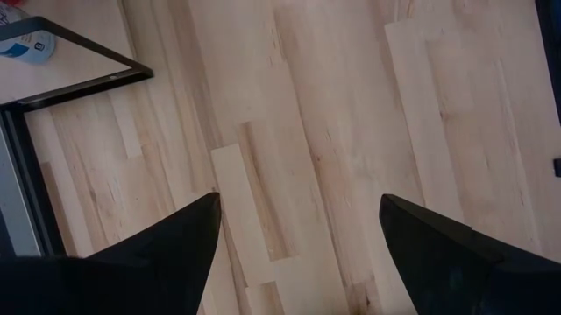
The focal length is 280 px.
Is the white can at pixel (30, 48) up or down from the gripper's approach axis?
up

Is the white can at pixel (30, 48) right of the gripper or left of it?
left

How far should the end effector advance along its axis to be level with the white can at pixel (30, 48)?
24.9 centimetres

